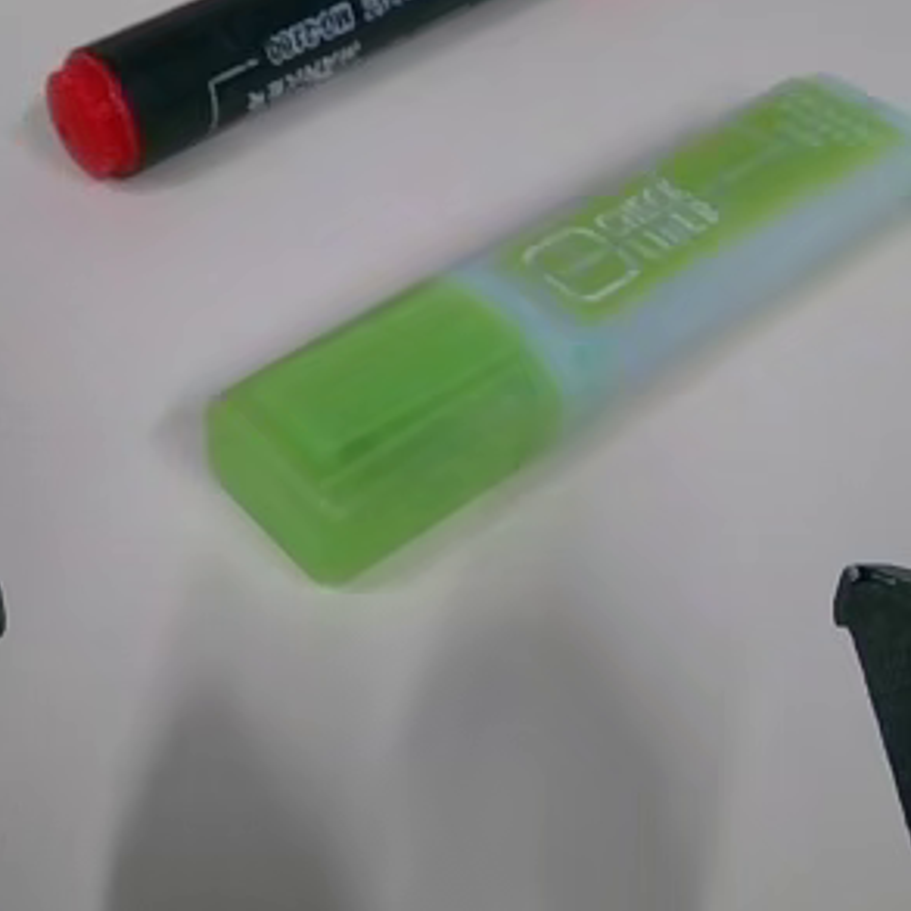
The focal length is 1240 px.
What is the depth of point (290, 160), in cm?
18.1
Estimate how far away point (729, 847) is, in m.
0.114
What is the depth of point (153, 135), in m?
0.177
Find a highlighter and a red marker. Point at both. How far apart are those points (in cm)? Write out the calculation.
Highlighter: pixel (405, 411), depth ≈ 13.7 cm
Red marker: pixel (150, 91), depth ≈ 17.5 cm
Difference across the image ≈ 6.0 cm
Depth difference = 17.5 − 13.7 = 3.8 cm
Straight-line distance = √(difference across the image² + depth difference²) = √(6.0² + 3.8²) = 7.1 cm
